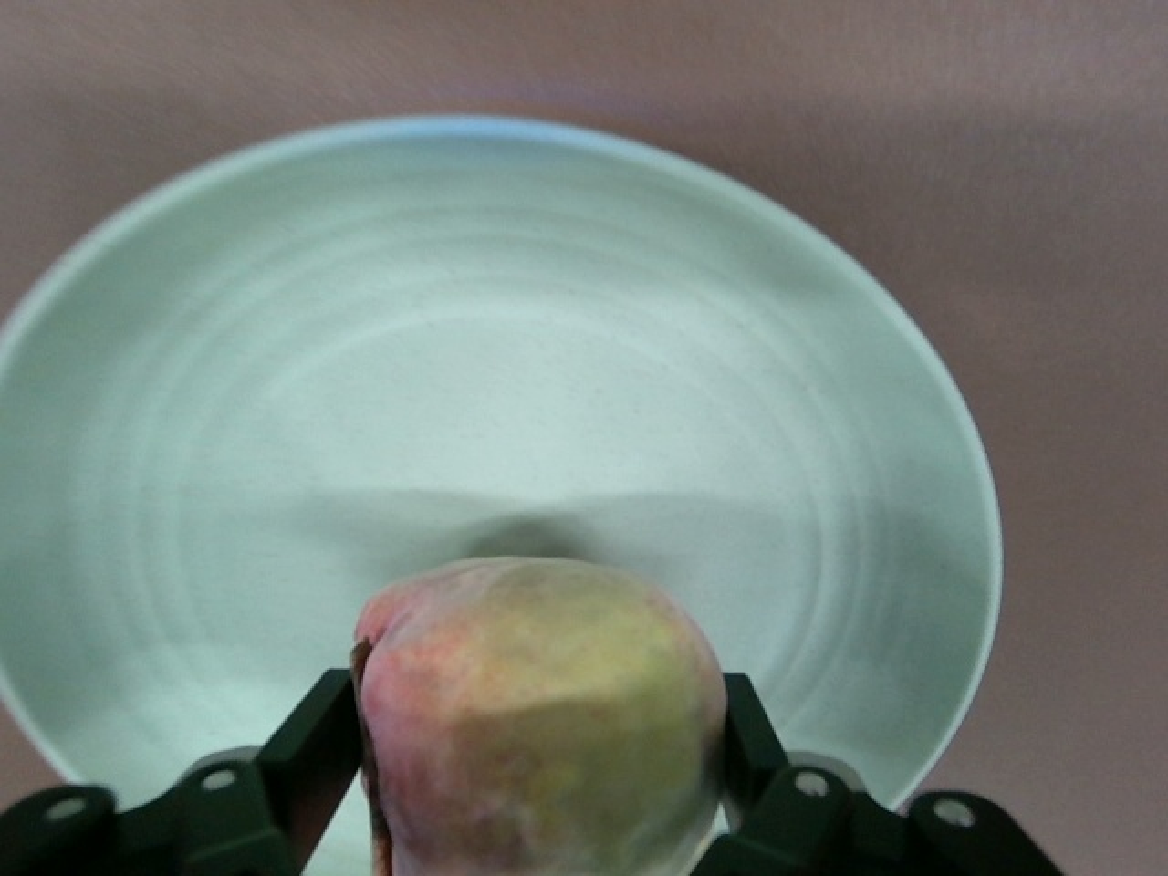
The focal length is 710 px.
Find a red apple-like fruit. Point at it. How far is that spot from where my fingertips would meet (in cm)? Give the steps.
Where the fingertips would meet: pixel (542, 698), depth ≈ 16.4 cm
Red apple-like fruit: pixel (541, 694), depth ≈ 11.0 cm
Ahead = object depth - fingertip depth = 11.0 - 16.4 = -5.4 cm
Right of the fingertips ≈ 0.3 cm
Down from the fingertips ≈ -2.0 cm
Distance = √(ahead² + right² + down²) = √((-5.4)² + 0.3² + (-2.0)²) = 5.8 cm
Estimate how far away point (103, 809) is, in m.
0.102
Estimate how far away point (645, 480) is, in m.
0.169
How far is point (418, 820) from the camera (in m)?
0.110
